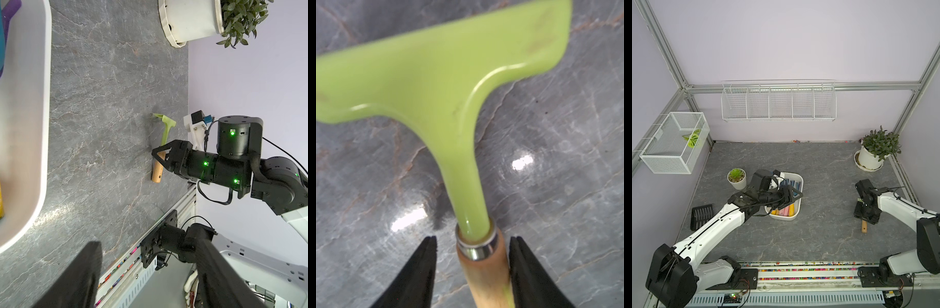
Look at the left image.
The z-distance from the camera to the rake at (166, 133) is 43.5 centimeters.
Compared with the jaws, the storage box at (45, 106) is off to the left.
Horizontally, the rake at (166, 133) is offset from the gripper to the right.
In the gripper frame, the vertical correction needed to align with the storage box at (45, 106) is 5.0 centimeters up.
Only counting the approach direction, the storage box at (45, 106) is forward of the fingertip plane by 10.3 centimeters.
